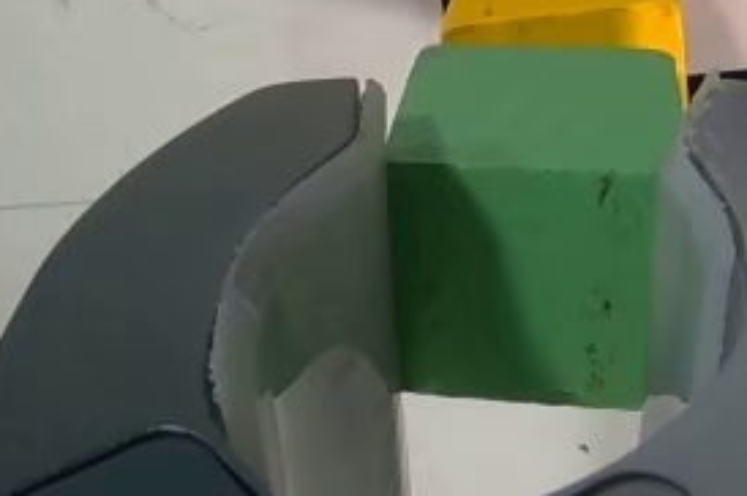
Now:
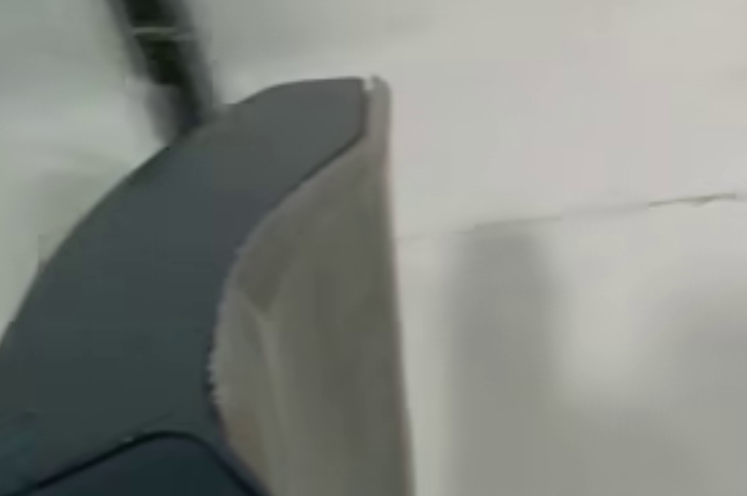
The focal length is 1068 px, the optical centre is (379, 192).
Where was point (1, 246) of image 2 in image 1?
out of view
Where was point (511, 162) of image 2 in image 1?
[117, 145]
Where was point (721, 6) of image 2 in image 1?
[265, 28]
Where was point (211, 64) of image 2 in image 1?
out of view
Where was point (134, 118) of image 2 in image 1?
out of view
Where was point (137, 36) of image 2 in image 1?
out of view
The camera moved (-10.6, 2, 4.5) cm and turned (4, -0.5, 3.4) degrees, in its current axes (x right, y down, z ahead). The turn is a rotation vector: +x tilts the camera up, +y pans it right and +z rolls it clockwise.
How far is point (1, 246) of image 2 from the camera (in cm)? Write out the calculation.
In image 1: out of view, so can't triangulate
Estimated depth ≈ 30.8 cm
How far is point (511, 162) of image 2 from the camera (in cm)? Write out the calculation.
In image 1: (117, 145)
Lens distortion: small
With the camera's turn undone = (117, 145) rotated by (-4, 0.5, -3.4) degrees = (127, 235)
Disparity in x = 127 − 511 = -384 px
Pixels from centre = 127 − 379 = -252 px
Depth = (focal length × move right − pixels from centre × move ahead) / disparity = (1068 × (-10.6) − (-252) × 4.5) / (-384) = (-11320.8 − (-1134)) / (-384) = -10186.8 / (-384) = 26.5 cm
